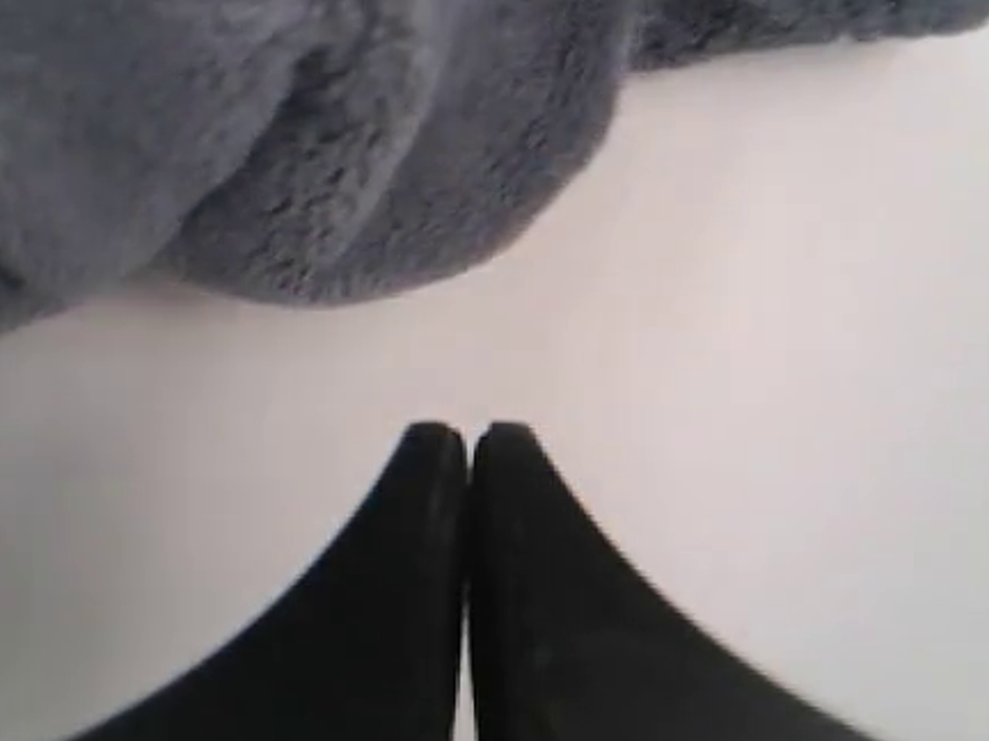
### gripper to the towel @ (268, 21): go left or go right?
left

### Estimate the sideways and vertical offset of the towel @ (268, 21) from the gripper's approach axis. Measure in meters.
left: 0.020m; up: 0.055m

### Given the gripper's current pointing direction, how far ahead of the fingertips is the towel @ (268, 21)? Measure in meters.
roughly 0.016m

